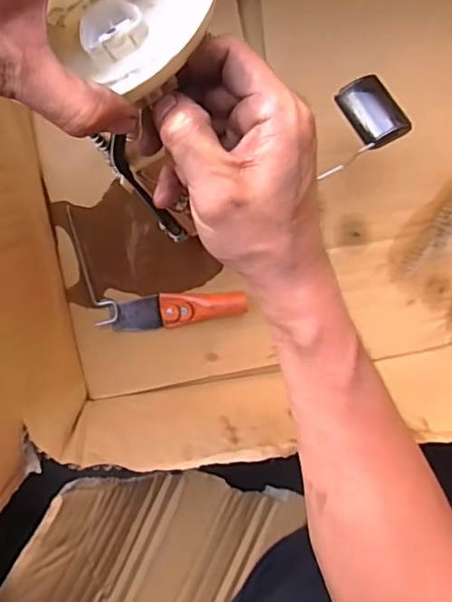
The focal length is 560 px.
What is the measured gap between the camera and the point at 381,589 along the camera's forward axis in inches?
13.50

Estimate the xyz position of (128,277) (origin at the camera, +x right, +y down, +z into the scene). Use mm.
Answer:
(-149, -38, 828)

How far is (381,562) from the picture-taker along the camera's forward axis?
0.339 meters

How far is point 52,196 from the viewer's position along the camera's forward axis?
486 mm

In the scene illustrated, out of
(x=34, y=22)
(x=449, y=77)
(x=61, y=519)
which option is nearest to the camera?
(x=34, y=22)

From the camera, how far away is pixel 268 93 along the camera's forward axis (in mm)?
253

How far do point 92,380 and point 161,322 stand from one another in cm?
8.7

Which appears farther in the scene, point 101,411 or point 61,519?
point 101,411

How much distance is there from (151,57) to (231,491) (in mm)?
454

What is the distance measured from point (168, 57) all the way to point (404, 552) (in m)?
0.291

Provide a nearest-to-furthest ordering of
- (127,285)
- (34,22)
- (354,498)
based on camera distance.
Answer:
1. (34,22)
2. (354,498)
3. (127,285)

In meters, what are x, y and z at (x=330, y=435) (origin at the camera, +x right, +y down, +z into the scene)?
(0.057, 0.073, 0.327)

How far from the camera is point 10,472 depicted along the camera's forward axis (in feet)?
1.288

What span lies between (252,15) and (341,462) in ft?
1.210

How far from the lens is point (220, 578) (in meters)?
0.610

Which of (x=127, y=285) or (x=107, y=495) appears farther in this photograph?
(x=127, y=285)

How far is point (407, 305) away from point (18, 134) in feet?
1.285

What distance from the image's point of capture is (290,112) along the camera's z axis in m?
0.253

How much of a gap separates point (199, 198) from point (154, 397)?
0.316 meters

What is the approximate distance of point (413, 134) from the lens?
20.49 inches

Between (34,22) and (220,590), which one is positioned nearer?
(34,22)

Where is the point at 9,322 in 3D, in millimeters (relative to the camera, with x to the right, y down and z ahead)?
(-160, 15, 403)

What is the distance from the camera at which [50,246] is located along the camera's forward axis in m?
0.482
